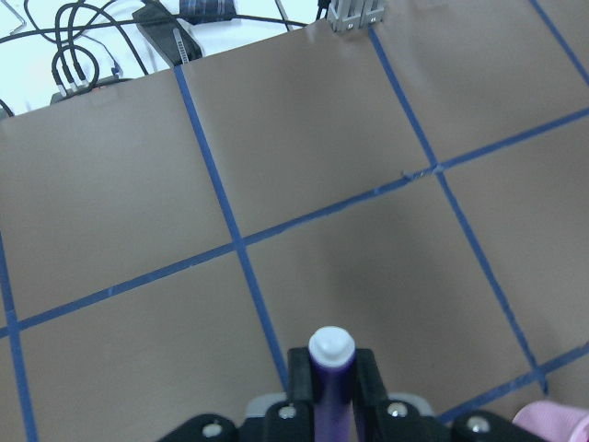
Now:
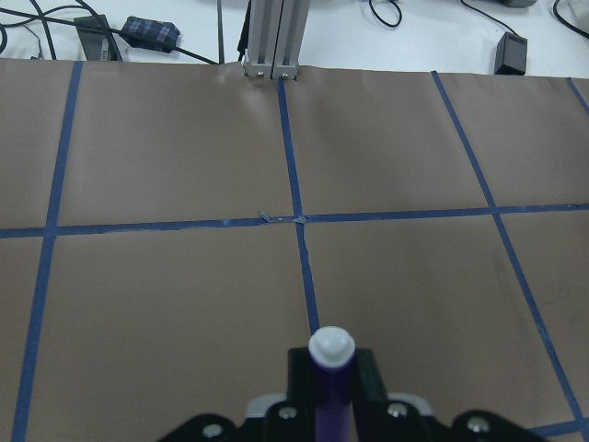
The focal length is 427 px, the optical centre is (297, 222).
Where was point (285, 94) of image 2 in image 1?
[379, 41]
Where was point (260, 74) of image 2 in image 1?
[350, 26]
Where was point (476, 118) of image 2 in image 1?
[563, 9]
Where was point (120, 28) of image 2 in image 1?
[176, 9]
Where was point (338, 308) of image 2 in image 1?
[498, 240]
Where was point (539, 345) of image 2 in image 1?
out of view
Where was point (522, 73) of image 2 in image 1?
out of view
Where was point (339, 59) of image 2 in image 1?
out of view
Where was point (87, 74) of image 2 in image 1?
[190, 77]
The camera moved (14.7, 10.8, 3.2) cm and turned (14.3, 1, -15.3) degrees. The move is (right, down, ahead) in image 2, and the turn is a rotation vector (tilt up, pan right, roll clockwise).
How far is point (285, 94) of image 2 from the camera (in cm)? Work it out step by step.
Same point in image 1: (379, 41)
Lens distortion: small
Corrected for the turn = (379, 41) rotated by (-14.3, -1, 15.3) degrees = (395, 181)
Disparity in x = 395 - 285 = 110 px
Pixels from centre = 395 - 297 = 98 px
Depth = (focal length * move right - pixels from centre * move ahead) / disparity = (427 * 14.7 - 98 * 3.2) / 110 = (6276.9 - 313.6) / 110 = 5963.3 / 110 = 54.2 cm
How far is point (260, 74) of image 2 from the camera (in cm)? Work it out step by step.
Same point in image 1: (350, 26)
Lens distortion: small
Corrected for the turn = (350, 26) rotated by (-14.3, -1, 15.3) degrees = (372, 161)
Disparity in x = 372 - 260 = 112 px
Pixels from centre = 372 - 297 = 75 px
Depth = (focal length * move right - pixels from centre * move ahead) / disparity = (427 * 14.7 - 75 * 3.2) / 112 = (6276.9 - 240) / 112 = 6036.9 / 112 = 53.9 cm
